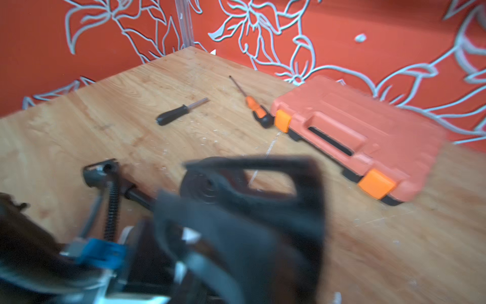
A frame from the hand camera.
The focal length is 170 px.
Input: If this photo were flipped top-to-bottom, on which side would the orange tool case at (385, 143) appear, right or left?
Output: right
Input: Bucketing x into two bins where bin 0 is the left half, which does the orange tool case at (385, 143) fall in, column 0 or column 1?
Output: column 1
